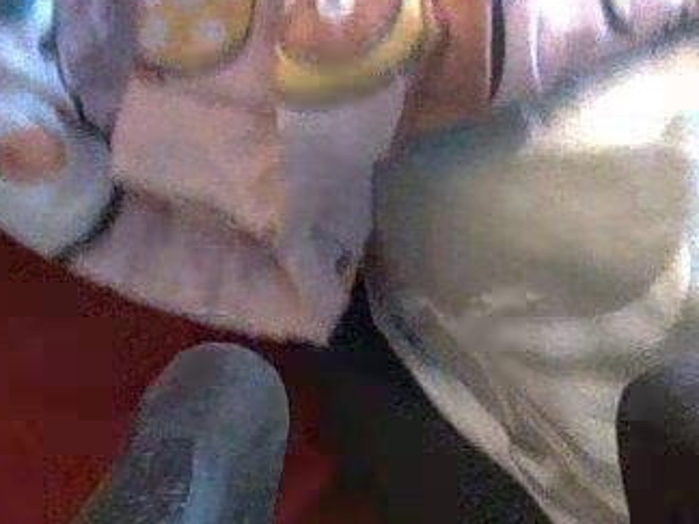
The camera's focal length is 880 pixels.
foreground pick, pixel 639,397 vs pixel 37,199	pixel 639,397
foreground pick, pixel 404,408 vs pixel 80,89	pixel 80,89
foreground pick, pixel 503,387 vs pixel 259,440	pixel 259,440
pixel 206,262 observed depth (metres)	0.436
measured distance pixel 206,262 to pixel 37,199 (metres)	0.082
